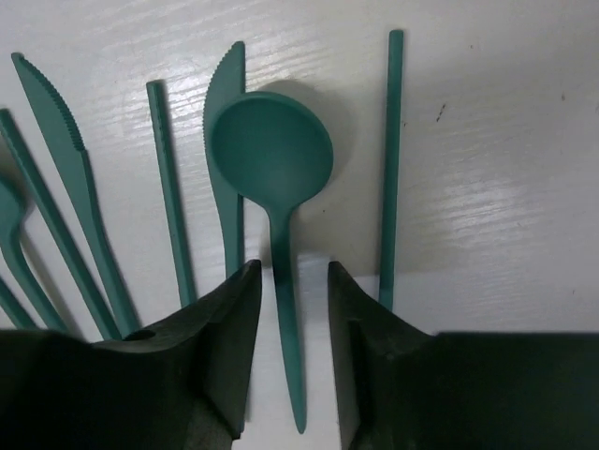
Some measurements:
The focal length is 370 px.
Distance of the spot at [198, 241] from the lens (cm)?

Maybe 15.3 centimeters.

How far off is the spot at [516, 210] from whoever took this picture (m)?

Its depth is about 0.129 meters.

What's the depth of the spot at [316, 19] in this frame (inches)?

4.4 inches.

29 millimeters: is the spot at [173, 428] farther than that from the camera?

yes

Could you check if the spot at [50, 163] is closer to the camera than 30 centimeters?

yes

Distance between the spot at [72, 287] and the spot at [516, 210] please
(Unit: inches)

Just about 7.7 inches.

